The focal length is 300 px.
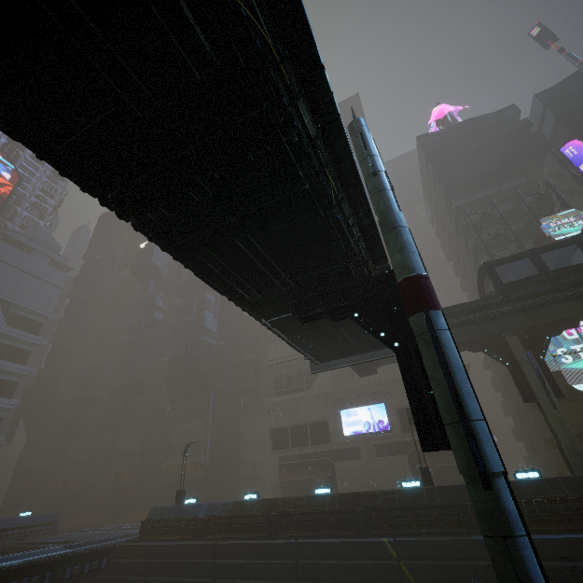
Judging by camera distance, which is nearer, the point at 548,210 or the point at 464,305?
the point at 464,305

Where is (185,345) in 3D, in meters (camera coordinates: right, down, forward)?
(-16.85, 8.56, 47.16)

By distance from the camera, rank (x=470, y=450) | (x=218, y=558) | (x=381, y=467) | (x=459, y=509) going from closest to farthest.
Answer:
1. (x=470, y=450)
2. (x=459, y=509)
3. (x=218, y=558)
4. (x=381, y=467)

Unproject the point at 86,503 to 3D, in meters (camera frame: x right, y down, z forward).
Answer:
(-31.18, 32.16, 45.05)

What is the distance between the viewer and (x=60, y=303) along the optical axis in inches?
2623

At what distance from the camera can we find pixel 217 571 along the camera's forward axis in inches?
759

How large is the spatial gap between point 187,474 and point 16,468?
4224cm

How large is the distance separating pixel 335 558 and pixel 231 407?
95.3 ft

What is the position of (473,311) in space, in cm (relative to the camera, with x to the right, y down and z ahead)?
(1257, 135, 2068)

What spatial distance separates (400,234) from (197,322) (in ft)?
143

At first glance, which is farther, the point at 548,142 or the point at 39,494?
the point at 39,494

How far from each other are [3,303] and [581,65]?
97.9 meters

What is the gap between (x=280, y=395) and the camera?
40.3m

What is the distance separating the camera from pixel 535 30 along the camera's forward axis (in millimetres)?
44130

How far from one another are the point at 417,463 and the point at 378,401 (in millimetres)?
6794

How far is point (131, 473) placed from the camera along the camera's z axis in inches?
1683

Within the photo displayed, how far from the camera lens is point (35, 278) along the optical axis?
6089cm

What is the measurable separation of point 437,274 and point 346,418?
189 feet

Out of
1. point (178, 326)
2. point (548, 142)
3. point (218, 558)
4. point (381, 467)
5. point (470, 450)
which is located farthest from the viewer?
point (178, 326)

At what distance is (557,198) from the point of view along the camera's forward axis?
30534 millimetres

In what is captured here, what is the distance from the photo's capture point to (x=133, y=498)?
41.3 meters

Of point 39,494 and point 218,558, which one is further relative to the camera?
point 39,494

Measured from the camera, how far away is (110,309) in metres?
66.2
